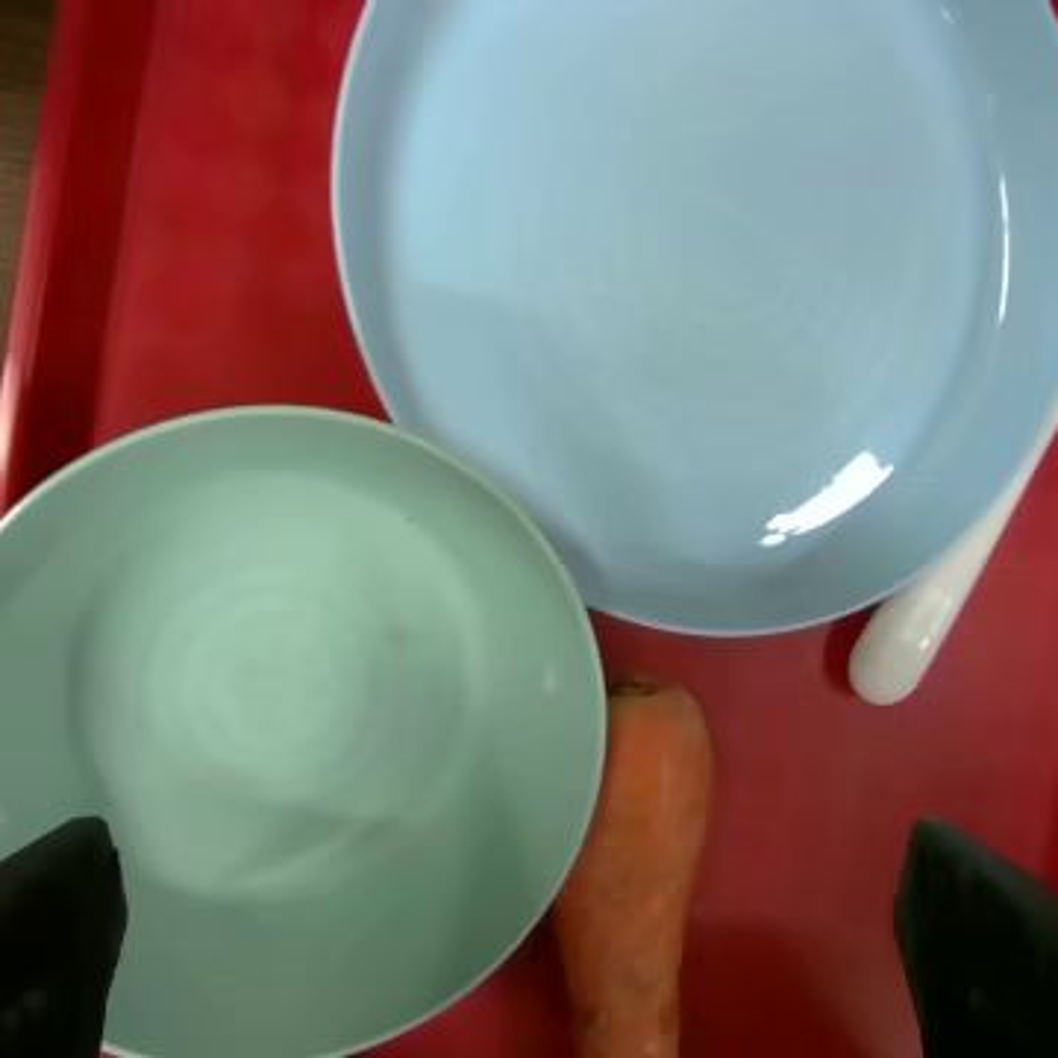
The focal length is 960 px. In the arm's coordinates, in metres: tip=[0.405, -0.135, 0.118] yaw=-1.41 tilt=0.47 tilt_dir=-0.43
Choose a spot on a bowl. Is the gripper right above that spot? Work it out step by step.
Bowl: pixel (260, 662)
Spot straight below the gripper: (363, 644)
Error right in the picture ≈ -0.023 m
Error up in the picture ≈ -0.003 m
Picture right, in the arm's axes = (cos(yaw), sin(yaw)) = (cos(-1.41), sin(-1.41)) = (0.160, -0.987)
Picture up, in the arm's axes = (-sin(yaw), cos(yaw)) = (0.987, 0.160)
Move = error right × picture right + error up × picture up = -0.023 × (0.160, -0.987) + (-0.003) × (0.987, 0.160) = (-0.007, 0.022) m
Goal = tip + move = (0.405, -0.135) + (-0.007, 0.022) = (0.398, -0.113) m
Length of the move = √((-0.007)² + 0.022²) = 0.023 m
Lined up (within 0.02 m)? 0.023 ≥ 0.02, so no
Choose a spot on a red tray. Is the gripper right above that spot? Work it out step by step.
Red tray: pixel (180, 318)
Spot straight below the gripper: (363, 644)
Error right in the picture ≈ -0.038 m
Error up in the picture ≈ 0.069 m
Picture right, in the arm's axes = (cos(yaw), sin(yaw)) = (cos(-1.41), sin(-1.41)) = (0.160, -0.987)
Picture up, in the arm's axes = (-sin(yaw), cos(yaw)) = (0.987, 0.160)
Move = error right × picture right + error up × picture up = -0.038 × (0.160, -0.987) + 0.069 × (0.987, 0.160) = (0.062, 0.049) m
Goal = tip + move = (0.405, -0.135) + (0.062, 0.049) = (0.467, -0.086) m
Length of the move = √(0.062² + 0.049²) = 0.079 m
Lined up (within 0.02 m)? 0.079 ≥ 0.02, so no
